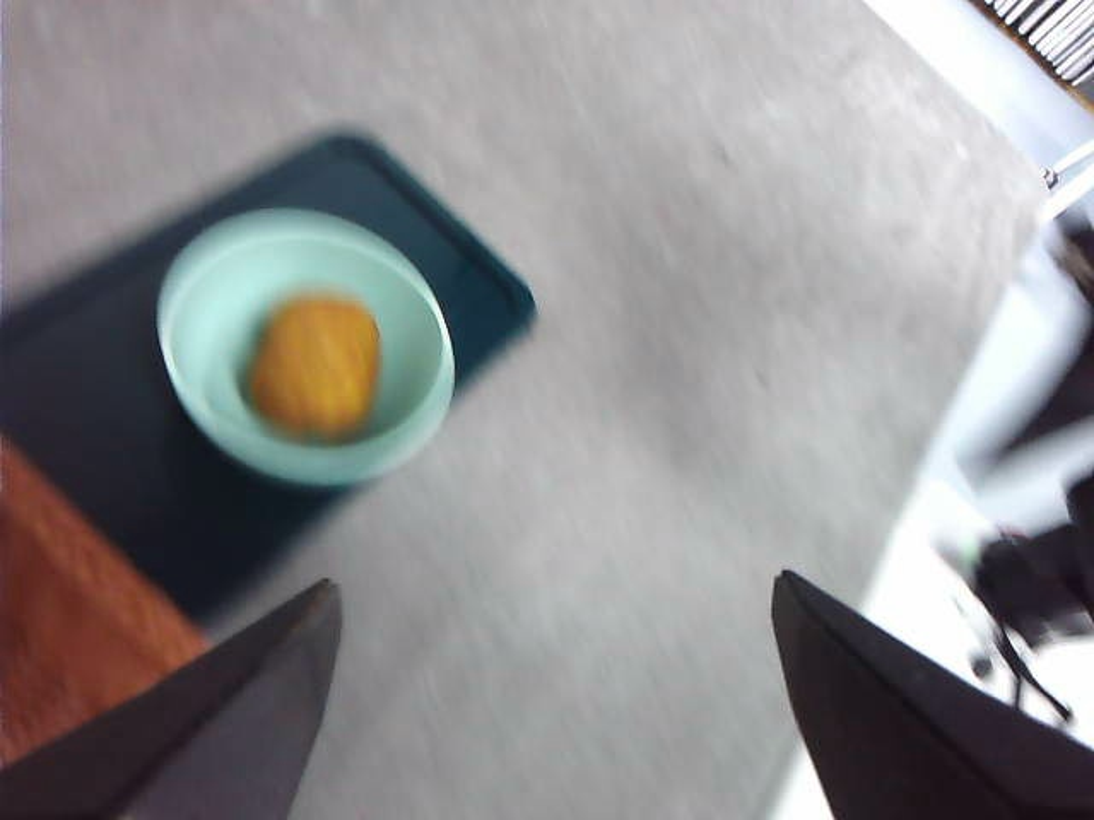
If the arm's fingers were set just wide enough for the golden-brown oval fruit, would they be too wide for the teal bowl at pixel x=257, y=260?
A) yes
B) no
B

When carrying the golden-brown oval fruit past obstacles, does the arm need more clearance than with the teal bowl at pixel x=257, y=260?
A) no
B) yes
A

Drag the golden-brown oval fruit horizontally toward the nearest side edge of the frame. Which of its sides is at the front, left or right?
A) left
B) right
A

